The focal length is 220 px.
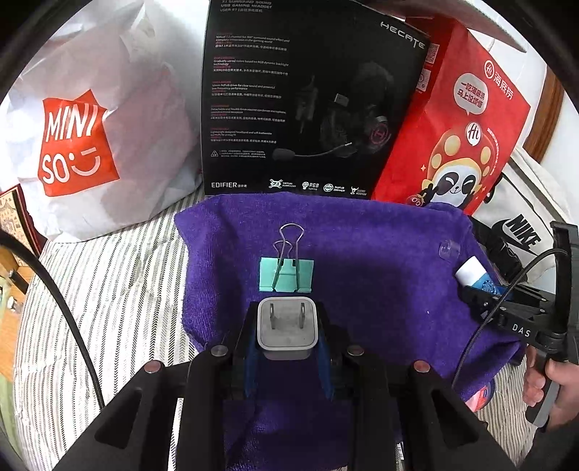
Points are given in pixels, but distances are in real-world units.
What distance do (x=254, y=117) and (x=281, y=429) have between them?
24.6 cm

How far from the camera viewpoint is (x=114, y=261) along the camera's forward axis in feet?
0.547

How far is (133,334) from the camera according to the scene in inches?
5.23

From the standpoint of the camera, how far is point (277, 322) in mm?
95

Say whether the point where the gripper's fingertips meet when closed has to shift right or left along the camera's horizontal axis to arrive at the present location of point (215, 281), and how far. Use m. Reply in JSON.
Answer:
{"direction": "left", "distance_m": 0.045}

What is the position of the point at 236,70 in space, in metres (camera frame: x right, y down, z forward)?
(-0.041, -0.150, 0.136)

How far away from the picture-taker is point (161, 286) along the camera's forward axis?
16.4 cm

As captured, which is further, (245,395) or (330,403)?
(330,403)

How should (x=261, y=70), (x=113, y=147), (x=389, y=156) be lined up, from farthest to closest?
1. (x=389, y=156)
2. (x=261, y=70)
3. (x=113, y=147)

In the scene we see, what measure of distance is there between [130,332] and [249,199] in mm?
151

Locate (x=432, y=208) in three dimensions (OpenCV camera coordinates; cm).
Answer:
(19.7, -5.8, 24.7)

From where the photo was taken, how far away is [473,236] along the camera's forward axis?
227 millimetres

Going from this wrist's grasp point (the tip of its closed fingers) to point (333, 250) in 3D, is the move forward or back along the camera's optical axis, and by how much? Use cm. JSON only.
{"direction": "forward", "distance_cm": 7.6}

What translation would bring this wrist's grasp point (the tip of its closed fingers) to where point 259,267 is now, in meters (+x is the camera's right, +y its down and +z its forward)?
(-0.022, -0.022, 0.052)

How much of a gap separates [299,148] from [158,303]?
0.636 feet

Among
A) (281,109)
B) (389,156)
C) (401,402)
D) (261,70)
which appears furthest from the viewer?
(389,156)

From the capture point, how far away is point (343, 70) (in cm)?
14.4

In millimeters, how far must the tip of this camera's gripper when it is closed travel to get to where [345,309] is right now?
65

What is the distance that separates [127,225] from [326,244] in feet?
0.675

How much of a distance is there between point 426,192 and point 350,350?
256 millimetres

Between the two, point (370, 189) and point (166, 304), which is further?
point (370, 189)

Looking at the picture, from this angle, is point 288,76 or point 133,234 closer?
point 288,76

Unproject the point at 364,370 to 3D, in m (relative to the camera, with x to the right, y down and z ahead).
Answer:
(0.026, 0.039, 0.062)

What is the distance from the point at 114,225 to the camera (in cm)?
17.2

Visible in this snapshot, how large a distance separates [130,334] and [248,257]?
0.119 meters

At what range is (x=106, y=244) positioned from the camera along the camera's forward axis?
176 millimetres

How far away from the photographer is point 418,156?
20.5 cm
